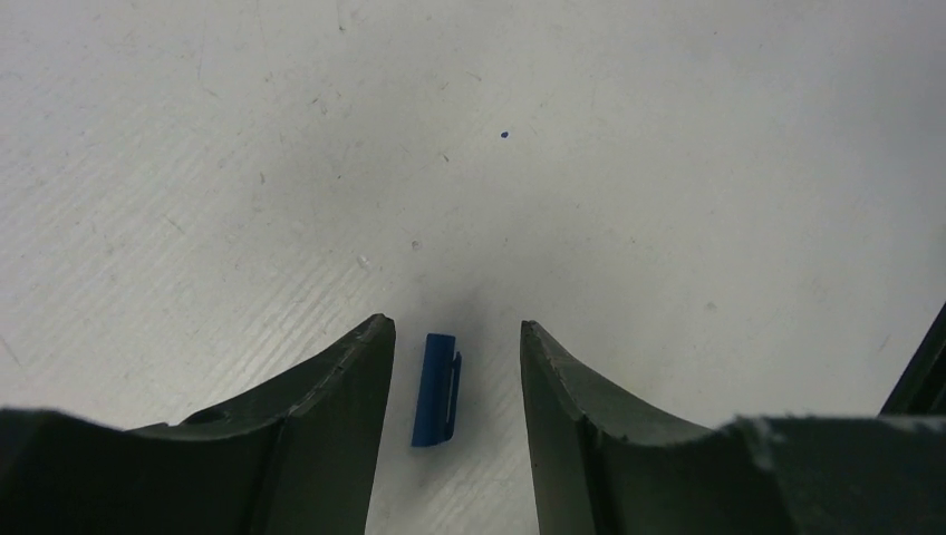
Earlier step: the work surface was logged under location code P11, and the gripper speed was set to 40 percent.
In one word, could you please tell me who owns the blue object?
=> Unknown
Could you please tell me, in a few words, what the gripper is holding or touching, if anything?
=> Nothing, it appears empty.
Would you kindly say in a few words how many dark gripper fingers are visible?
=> Two gripper fingers.
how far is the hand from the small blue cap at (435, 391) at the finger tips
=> Approximately 0.04 m
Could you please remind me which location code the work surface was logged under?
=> The work surface was logged under location code P11.
